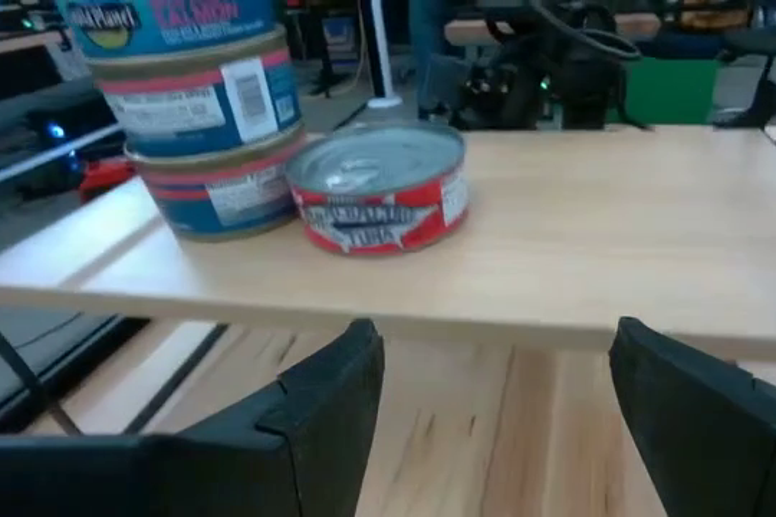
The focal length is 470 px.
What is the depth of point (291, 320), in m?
0.17
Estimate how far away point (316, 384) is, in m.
0.07
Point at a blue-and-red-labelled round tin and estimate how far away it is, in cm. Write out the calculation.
Position in the image: (200, 101)
Opposite edges: (114, 113), (293, 81)
Apparent span = sqrt((293 - 114)^2 + (113 - 81)^2) = 182 px
Real span: about 7.3 cm
Distance from the camera = focal length * real span / apparent span = 470 * 7.3 / 182 = 18.9 cm
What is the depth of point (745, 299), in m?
0.15
